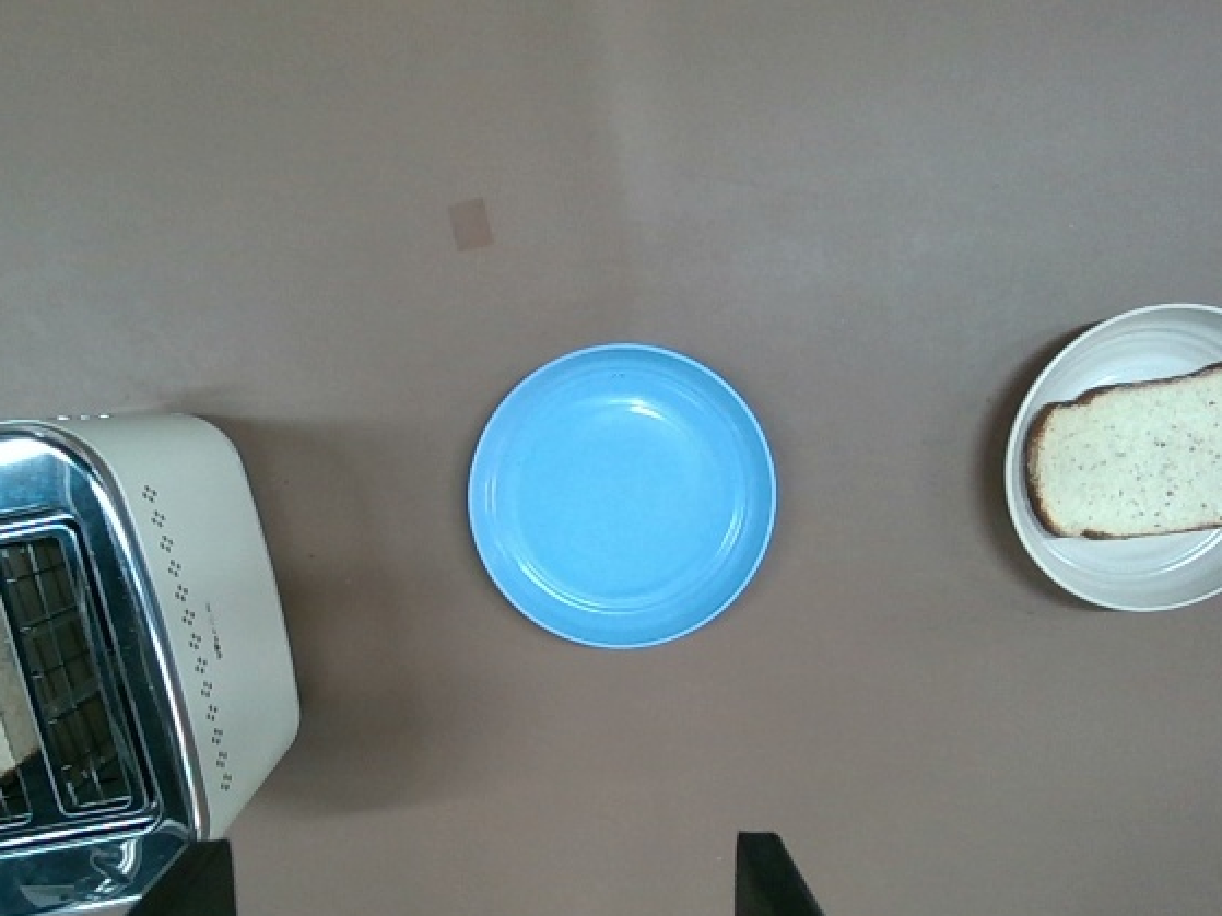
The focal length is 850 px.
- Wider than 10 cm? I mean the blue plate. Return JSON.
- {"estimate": true}
